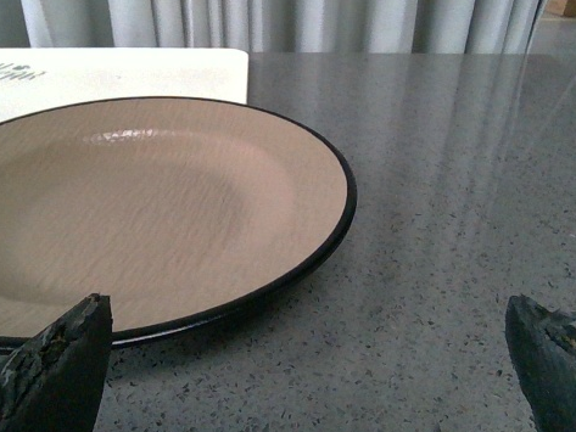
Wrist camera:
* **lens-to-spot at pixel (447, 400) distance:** 18.9 cm.
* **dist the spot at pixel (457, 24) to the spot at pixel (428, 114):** 26.5 cm.
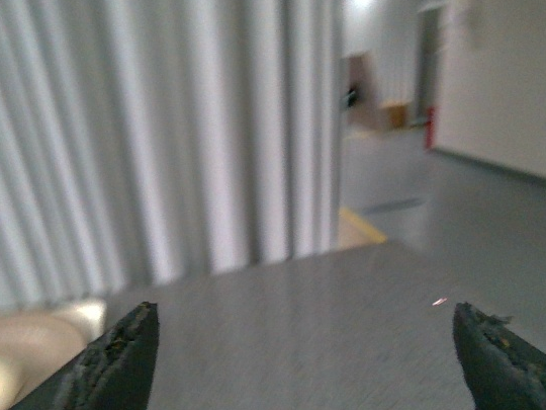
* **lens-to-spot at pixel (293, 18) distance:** 57.3 cm.
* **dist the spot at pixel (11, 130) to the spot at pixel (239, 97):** 30.2 cm.
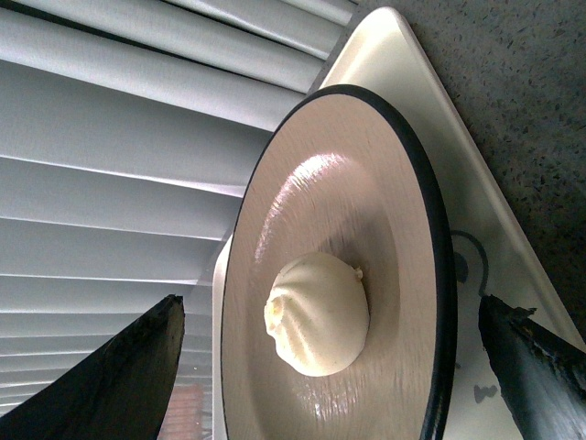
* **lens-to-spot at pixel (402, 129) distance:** 12.8 cm.
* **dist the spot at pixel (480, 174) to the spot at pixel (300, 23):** 19.9 cm.
